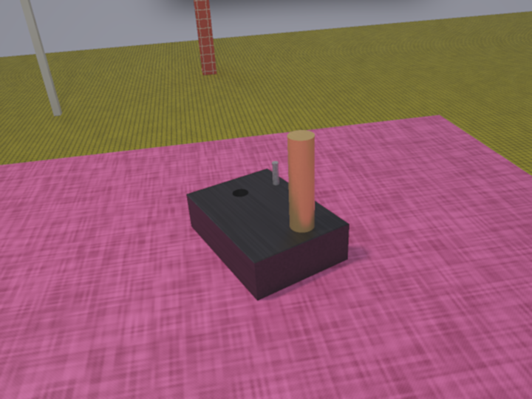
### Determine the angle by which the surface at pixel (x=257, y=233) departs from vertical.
90 deg

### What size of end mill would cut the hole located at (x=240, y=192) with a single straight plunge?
0.4 inches

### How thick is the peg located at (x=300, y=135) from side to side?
0.6 inches

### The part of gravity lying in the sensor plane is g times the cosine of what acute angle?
30 deg

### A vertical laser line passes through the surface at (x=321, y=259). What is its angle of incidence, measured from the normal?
90 deg

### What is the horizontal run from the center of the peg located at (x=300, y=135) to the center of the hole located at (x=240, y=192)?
2.2 inches

